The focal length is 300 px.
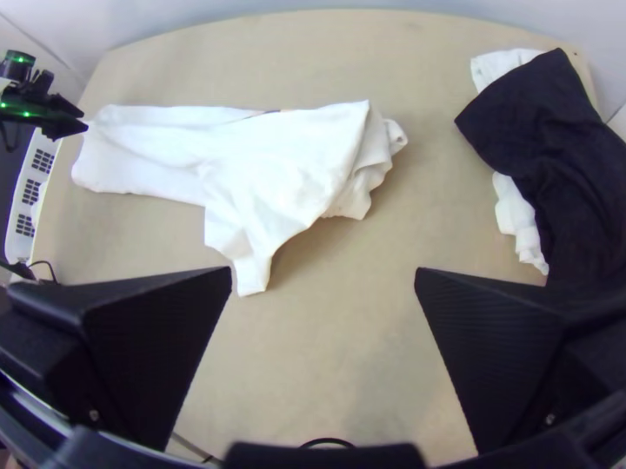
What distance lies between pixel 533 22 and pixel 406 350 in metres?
0.596

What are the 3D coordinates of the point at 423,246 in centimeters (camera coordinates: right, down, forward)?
(12.3, 1.5, 31.7)

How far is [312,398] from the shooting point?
326 mm

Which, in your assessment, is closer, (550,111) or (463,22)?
(550,111)

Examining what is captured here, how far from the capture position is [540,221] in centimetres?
22.7

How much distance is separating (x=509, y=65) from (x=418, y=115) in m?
0.150

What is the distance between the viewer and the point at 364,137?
278 mm

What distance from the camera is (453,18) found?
0.341m

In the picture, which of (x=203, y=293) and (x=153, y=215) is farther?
(x=153, y=215)

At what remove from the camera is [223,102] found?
0.431 m

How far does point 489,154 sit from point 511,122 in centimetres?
4.6

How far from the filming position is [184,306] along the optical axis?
0.078 meters

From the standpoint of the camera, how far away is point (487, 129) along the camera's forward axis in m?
0.278

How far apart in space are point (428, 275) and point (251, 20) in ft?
1.879

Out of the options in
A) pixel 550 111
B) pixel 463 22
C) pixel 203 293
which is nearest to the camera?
pixel 203 293

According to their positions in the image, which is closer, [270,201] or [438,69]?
[270,201]

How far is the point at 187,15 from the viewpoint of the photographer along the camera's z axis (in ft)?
1.680

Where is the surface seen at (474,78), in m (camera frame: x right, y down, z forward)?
(0.216, -0.203, 0.316)

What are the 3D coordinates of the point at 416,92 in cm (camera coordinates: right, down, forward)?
(13.6, -18.4, 34.3)

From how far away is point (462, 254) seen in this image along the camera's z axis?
0.302 metres

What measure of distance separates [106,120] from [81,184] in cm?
15.2

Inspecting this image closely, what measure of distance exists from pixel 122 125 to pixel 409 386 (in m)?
0.631

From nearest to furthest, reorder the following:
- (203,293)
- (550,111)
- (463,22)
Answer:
(203,293)
(550,111)
(463,22)
